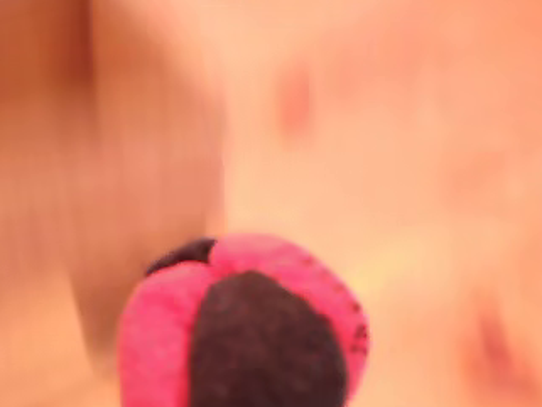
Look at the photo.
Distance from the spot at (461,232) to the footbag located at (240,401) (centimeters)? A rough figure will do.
49 cm
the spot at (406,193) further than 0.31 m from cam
yes
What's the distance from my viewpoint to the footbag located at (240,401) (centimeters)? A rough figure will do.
9 cm
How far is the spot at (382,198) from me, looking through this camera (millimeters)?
588 mm
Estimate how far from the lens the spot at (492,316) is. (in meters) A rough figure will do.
0.50 m
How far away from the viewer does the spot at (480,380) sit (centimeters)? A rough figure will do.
45 cm
